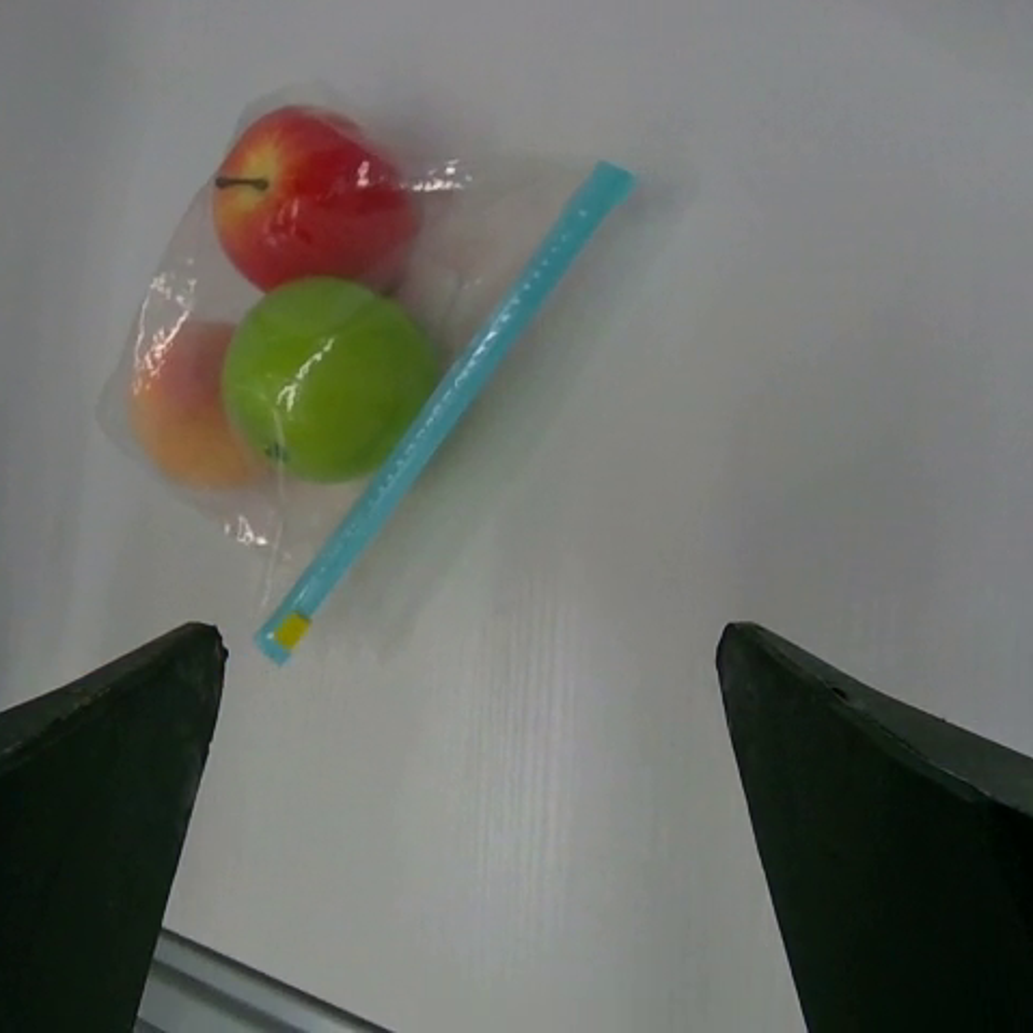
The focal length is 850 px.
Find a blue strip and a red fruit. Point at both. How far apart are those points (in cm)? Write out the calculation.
Blue strip: at (607, 186), depth ≈ 30.2 cm
Red fruit: at (309, 201), depth ≈ 33.2 cm
Difference across the image ≈ 11.3 cm
Depth difference = 33.2 - 30.2 = 3.0 cm
Total distance = √(difference across the image² + depth difference²) = √(11.3² + 3.0²) = 11.7 cm
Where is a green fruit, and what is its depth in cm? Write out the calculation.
Position in the image: (328, 374)
Opposite edges: (241, 321), (404, 430)
Apparent span = √((404 - 241)² + (430 - 321)²) = 196 px
Actual span ≈ 7.5 cm
Depth = focal length × actual span / apparent span = 850 × 7.5 / 196 = 32.5 cm
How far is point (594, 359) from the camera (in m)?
0.322
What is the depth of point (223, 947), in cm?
38.6
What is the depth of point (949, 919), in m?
0.078
